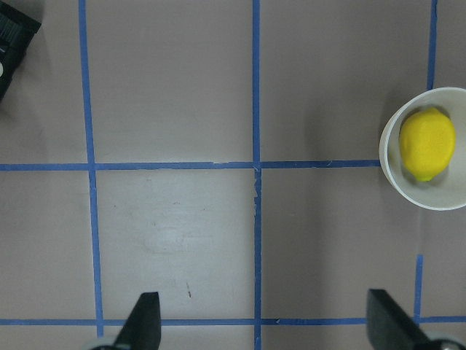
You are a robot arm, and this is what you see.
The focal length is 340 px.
To aim directly at the lemon, the end effector must shift, in its own camera frame, up.
Measured from the camera, the lemon is 428mm away.
Along the gripper's pointing direction, the bowl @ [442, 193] lies ahead of the fingertips by 312mm.
To be in line with the lemon, the fingertips should slide 230mm right.
For the fingers to line up with the bowl, the hand should shift 273mm right.
